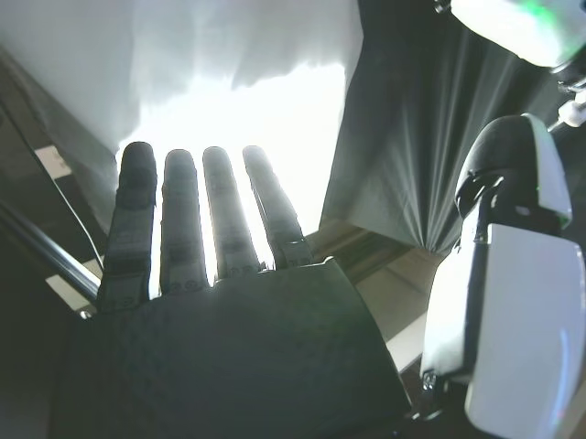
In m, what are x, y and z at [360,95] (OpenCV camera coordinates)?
(0.196, -0.404, 0.877)

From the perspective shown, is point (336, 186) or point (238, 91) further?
point (336, 186)

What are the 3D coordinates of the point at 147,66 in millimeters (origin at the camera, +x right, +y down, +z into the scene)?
(-206, -225, 392)

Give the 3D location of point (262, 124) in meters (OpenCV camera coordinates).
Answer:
(-0.070, -0.215, 0.604)

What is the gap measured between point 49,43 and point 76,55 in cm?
2.6

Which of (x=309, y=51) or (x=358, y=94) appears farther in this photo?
(x=358, y=94)

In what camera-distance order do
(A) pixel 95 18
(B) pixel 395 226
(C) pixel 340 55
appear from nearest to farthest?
(A) pixel 95 18, (C) pixel 340 55, (B) pixel 395 226

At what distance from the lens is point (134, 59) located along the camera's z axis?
1.233ft

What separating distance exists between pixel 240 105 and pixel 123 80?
0.21 meters

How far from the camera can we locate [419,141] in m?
0.92

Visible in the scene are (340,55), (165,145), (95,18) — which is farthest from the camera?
(340,55)

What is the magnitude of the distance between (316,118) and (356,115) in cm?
23.8

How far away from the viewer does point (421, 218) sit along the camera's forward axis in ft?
3.08

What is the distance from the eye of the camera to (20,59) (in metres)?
0.30

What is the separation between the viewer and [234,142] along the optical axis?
576 millimetres

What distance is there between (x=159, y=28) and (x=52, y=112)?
0.575ft

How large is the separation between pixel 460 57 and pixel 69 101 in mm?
982

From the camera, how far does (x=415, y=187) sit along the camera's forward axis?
93.1cm

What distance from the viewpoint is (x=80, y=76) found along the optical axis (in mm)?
344

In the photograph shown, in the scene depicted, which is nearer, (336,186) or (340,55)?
(340,55)

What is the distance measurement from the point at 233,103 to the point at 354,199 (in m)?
0.63

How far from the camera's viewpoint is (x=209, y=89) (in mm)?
475

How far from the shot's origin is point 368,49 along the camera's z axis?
0.82m
